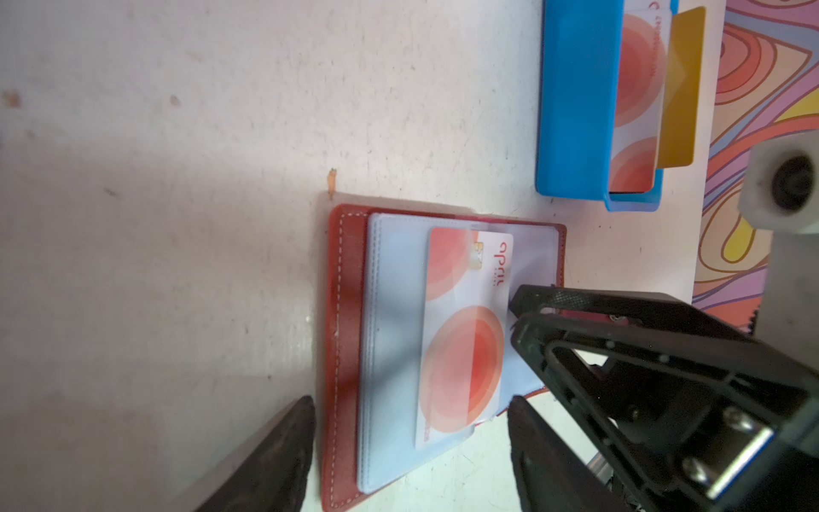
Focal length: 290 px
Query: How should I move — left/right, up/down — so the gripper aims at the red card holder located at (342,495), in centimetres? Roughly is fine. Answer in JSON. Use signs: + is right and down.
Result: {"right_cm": -2, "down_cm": 3}
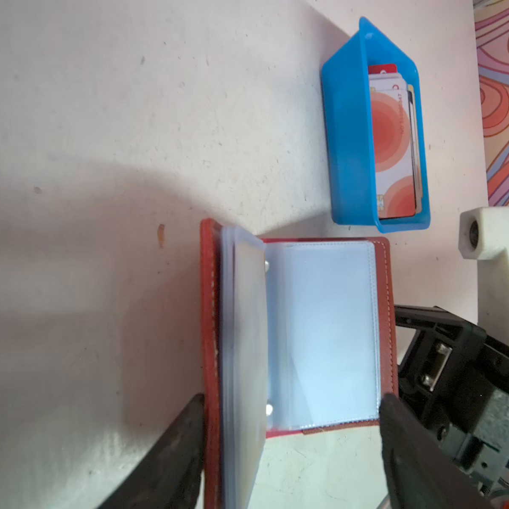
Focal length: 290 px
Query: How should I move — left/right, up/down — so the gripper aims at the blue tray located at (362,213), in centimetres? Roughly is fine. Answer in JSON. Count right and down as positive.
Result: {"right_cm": 5, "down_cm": -2}
